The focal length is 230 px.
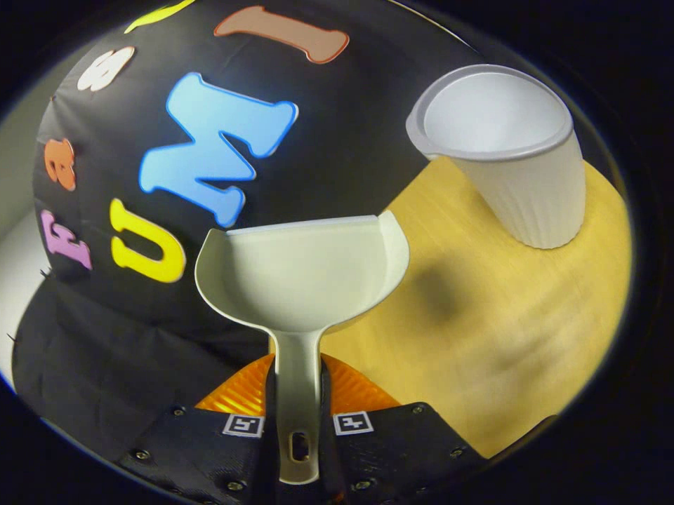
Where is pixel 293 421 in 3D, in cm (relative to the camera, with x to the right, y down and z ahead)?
(-1.5, 8.9, 7.9)

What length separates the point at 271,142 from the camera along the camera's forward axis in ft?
1.146

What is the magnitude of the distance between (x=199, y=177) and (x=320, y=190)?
0.757 feet

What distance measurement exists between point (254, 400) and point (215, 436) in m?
0.031

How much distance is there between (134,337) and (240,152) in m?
0.760

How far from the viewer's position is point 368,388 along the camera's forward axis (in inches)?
3.55

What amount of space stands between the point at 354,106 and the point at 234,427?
463 mm

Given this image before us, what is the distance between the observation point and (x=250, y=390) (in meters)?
0.081

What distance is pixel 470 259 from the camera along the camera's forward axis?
0.287 m

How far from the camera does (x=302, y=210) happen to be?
45.5cm

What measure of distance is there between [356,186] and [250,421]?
1.493 feet

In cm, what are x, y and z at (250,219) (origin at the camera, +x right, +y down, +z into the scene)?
(-17.0, -7.8, 43.6)

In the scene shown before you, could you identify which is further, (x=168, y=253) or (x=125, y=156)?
(x=168, y=253)

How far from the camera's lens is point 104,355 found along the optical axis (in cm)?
41.4

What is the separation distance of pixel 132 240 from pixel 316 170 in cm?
45.0

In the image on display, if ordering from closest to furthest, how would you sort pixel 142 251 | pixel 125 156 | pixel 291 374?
pixel 291 374 → pixel 125 156 → pixel 142 251

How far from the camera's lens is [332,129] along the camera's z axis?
0.359 metres

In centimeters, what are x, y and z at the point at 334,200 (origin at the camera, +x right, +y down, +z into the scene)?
(-0.2, -11.9, 46.0)

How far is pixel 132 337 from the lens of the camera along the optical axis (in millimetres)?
505

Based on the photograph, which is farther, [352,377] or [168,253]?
[168,253]

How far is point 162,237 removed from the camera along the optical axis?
0.400m

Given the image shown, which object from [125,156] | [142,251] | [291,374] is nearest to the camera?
[291,374]
